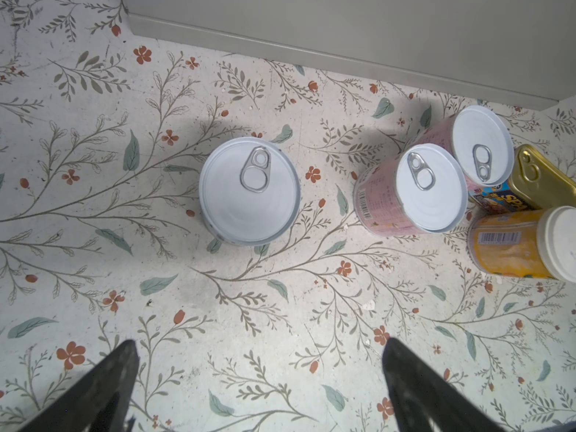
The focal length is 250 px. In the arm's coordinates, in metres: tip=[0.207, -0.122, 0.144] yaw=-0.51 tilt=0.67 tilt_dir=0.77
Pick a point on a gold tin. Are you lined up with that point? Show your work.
Gold tin: pixel (547, 182)
Spot straight below the gripper: (223, 298)
Error right in the image ≈ 0.341 m
Error up in the image ≈ 0.106 m
Image right, in the arm's axes = (cos(yaw), sin(yaw)) = (cos(-0.51), sin(-0.51)) = (0.873, -0.488)
Image up, in the arm's axes = (-sin(yaw), cos(yaw)) = (0.488, 0.873)
Move = error right × image right + error up × image up = 0.341 × (0.873, -0.488) + 0.106 × (0.488, 0.873) = (0.349, -0.074) m
New position = tip + move = (0.207, -0.122) + (0.349, -0.074) = (0.556, -0.196) m
Length of the move = √(0.349² + (-0.074)²) = 0.357 m
Lined up (within 0.02 m)? 0.357 ≥ 0.02, so no
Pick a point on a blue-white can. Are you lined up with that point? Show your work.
Blue-white can: pixel (249, 190)
Spot straight below the gripper: (223, 298)
Error right in the image ≈ 0.012 m
Error up in the image ≈ 0.079 m
Image right, in the arm's axes = (cos(yaw), sin(yaw)) = (cos(-0.51), sin(-0.51)) = (0.873, -0.488)
Image up, in the arm's axes = (-sin(yaw), cos(yaw)) = (0.488, 0.873)
Move = error right × image right + error up × image up = 0.012 × (0.873, -0.488) + 0.079 × (0.488, 0.873) = (0.049, 0.063) m
New position = tip + move = (0.207, -0.122) + (0.049, 0.063) = (0.256, -0.059) m
Length of the move = √(0.049² + 0.063²) = 0.080 m
Lined up (within 0.02 m)? 0.080 ≥ 0.02, so no
